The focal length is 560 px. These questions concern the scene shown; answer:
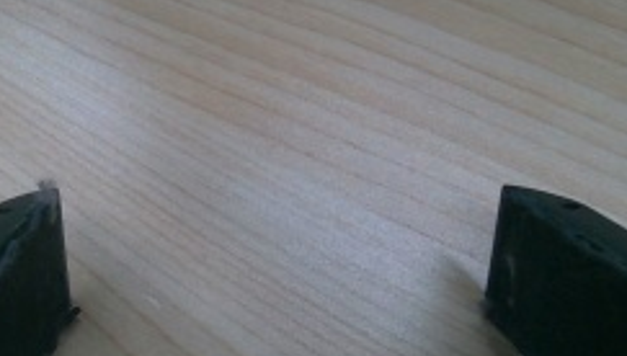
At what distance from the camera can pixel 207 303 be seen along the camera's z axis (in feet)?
0.432

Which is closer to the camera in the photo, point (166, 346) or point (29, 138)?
point (166, 346)

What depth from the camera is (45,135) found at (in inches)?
5.85

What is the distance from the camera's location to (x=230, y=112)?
0.524ft

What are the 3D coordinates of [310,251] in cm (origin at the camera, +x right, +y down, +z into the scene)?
(-0.1, 1.8, 14.2)

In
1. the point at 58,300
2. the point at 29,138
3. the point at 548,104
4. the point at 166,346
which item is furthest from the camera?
the point at 548,104

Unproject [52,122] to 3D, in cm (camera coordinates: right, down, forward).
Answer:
(-7.4, -1.6, 15.1)

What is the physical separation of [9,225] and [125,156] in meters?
0.072

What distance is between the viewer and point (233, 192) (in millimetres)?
147

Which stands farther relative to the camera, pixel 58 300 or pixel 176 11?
pixel 176 11

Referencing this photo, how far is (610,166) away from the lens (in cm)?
16.5

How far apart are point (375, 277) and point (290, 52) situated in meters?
0.074

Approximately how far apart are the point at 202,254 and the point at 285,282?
0.022 m

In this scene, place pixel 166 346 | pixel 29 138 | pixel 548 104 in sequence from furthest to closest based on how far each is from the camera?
pixel 548 104, pixel 29 138, pixel 166 346

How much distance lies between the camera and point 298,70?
170 mm

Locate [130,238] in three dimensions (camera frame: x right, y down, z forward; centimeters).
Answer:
(-4.6, 1.5, 13.7)

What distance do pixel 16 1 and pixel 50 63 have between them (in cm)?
3.1

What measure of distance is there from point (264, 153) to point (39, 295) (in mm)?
82

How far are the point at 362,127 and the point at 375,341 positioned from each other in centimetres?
6.0

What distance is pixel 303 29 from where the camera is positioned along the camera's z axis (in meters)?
0.178

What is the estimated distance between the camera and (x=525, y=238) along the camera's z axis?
3.76 inches

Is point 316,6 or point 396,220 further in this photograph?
point 316,6

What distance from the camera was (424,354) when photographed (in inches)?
5.24
